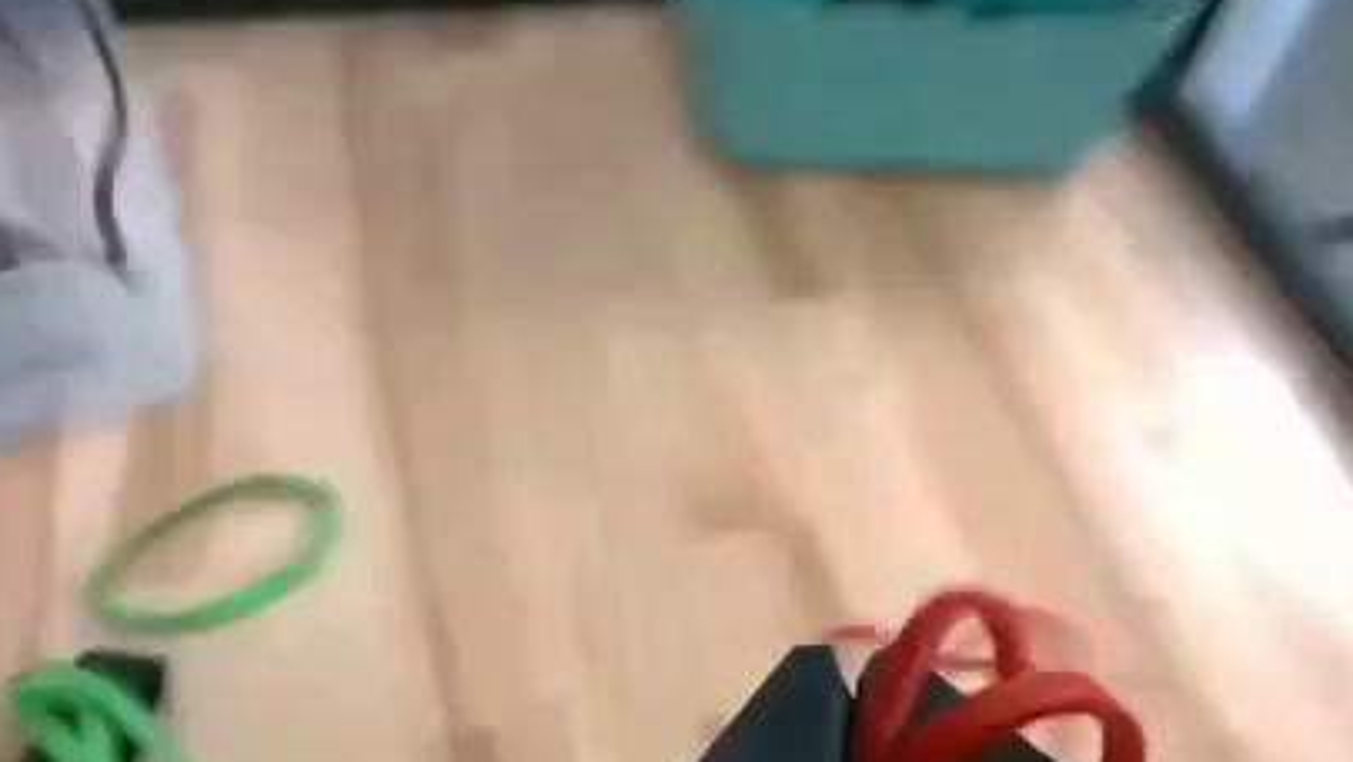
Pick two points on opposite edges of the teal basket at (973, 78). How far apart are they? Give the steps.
Actual size ≈ 18.6 cm
Edge pixels: (683, 48), (1167, 48)
Size in pixels = 1167 − 683 = 484 px
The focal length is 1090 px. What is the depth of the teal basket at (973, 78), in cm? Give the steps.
Distance = focal length × actual size ÷ size in pixels = 1090 × 18.6 ÷ 484 = 41.9 cm
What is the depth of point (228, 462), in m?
0.334
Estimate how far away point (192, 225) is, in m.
0.390
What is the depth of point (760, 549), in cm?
34.0
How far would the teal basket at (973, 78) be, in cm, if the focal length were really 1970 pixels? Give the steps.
Distance = focal length × actual size ÷ size in pixels = 1970 × 18.6 ÷ 484 = 75.7 cm
